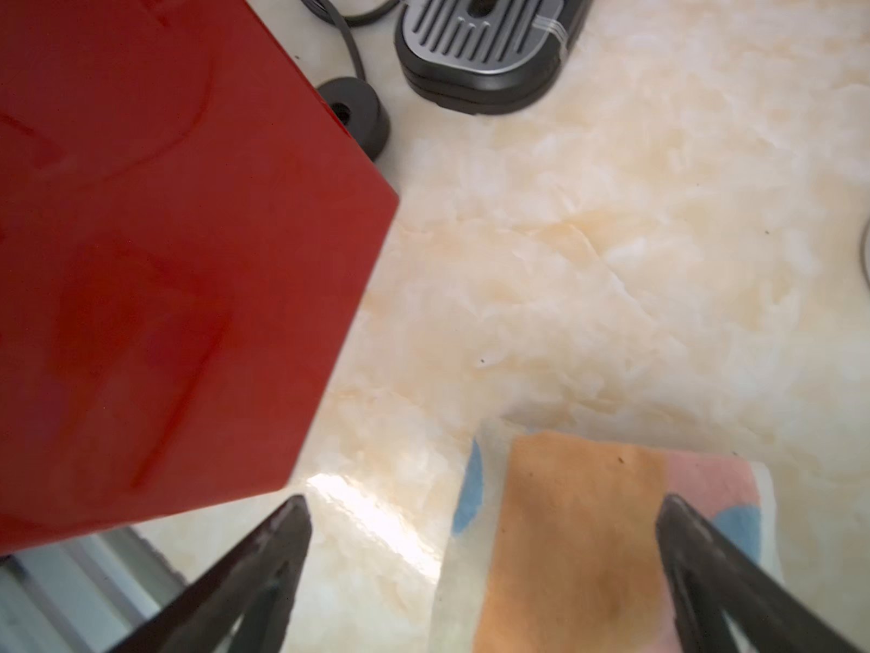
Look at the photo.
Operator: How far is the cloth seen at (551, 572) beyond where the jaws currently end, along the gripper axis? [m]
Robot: approximately 0.019 metres
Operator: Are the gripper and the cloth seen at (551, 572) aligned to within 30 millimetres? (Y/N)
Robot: N
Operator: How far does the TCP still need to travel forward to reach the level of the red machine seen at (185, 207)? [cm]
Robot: approximately 6.1 centimetres
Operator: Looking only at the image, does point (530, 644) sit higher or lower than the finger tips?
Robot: lower
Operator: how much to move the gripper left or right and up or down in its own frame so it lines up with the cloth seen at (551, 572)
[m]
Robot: right: 0.025 metres / down: 0.053 metres
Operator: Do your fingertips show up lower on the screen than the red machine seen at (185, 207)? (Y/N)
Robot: Y
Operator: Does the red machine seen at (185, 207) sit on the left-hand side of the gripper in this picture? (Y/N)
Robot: Y
